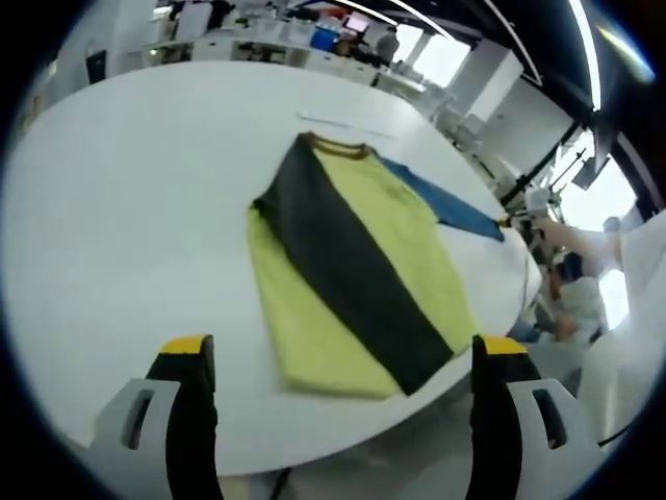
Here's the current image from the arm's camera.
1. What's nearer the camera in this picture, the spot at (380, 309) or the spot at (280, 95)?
The spot at (380, 309).
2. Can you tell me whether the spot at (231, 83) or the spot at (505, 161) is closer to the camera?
The spot at (231, 83).
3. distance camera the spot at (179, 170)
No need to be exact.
About 24 cm.
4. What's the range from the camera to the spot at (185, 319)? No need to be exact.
About 16 cm.
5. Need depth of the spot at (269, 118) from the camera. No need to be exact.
About 40 cm.
